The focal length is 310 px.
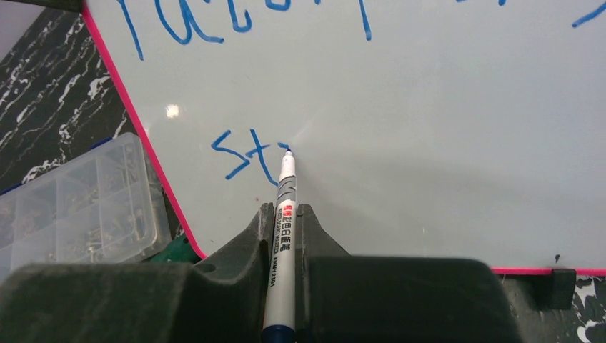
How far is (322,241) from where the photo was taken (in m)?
0.095

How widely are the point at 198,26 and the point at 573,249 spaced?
27.2 centimetres

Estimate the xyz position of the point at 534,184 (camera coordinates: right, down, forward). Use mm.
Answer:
(139, 6, 184)

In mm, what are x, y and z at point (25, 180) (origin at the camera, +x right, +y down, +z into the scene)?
(-374, 8, 412)

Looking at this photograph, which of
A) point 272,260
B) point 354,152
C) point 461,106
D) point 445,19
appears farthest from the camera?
point 354,152

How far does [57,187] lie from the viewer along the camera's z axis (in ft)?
1.098

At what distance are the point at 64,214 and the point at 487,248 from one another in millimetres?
391

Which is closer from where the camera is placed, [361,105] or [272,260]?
[272,260]

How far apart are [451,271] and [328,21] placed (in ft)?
0.500

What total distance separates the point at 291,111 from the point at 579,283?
0.809 ft

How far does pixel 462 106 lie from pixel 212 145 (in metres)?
0.155

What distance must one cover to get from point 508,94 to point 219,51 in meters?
0.158

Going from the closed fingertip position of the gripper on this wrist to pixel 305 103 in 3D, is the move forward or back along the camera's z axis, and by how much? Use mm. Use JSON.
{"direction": "forward", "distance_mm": 33}

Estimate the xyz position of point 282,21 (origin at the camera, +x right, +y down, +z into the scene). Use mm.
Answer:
(-11, -80, 161)

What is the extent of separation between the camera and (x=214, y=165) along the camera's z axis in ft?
0.713

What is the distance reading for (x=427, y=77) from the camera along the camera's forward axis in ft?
0.535

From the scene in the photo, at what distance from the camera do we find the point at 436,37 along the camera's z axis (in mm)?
152

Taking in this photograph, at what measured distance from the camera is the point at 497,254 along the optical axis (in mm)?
215

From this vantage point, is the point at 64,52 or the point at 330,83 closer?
the point at 330,83

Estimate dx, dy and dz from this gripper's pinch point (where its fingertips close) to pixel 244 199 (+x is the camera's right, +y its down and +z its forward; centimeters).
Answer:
(-3.5, 0.1, 8.0)

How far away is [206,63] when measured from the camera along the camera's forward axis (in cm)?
18.0

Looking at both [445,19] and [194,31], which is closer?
[445,19]

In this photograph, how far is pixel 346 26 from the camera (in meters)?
0.157

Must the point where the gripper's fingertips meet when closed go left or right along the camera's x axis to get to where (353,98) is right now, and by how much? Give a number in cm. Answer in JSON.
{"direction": "right", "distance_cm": 3.6}

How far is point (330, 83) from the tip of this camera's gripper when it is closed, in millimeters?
77

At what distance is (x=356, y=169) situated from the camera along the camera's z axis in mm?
200

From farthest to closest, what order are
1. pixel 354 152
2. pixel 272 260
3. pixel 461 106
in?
pixel 354 152 → pixel 461 106 → pixel 272 260
